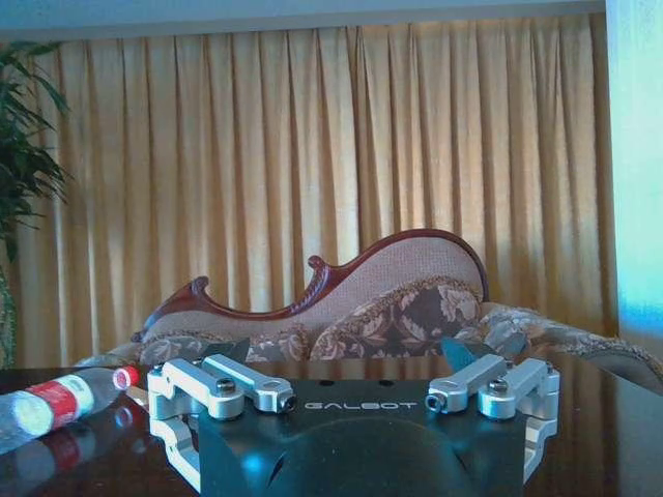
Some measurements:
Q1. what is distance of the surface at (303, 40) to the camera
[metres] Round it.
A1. 2.5

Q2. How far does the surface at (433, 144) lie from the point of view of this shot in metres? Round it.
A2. 2.5

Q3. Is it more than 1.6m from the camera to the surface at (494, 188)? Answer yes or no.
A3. yes

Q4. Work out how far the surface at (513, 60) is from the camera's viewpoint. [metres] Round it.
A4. 2.5

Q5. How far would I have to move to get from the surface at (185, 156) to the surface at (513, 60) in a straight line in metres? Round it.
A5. 2.1

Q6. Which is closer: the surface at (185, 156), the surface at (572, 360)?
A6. surface at (572, 360)

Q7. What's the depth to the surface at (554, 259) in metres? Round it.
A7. 2.5

